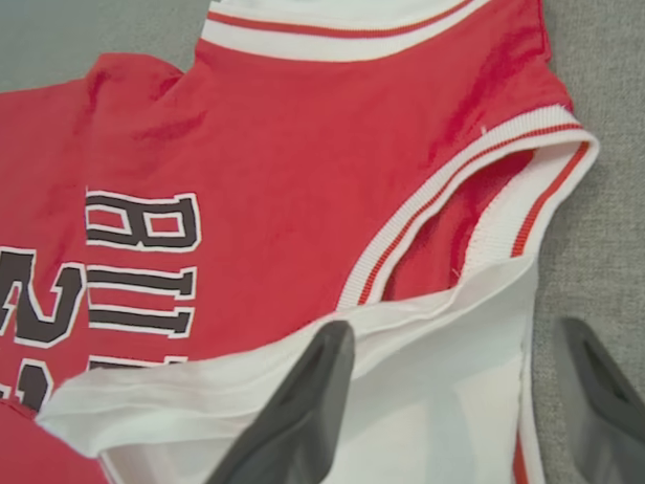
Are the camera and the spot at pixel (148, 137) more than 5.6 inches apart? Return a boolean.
True

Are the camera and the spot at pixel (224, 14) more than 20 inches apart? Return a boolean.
False

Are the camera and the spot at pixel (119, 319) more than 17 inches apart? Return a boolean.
False

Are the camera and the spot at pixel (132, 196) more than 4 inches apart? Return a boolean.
True

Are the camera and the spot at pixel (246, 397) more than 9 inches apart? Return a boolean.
False

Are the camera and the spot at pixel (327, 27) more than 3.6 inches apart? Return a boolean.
True

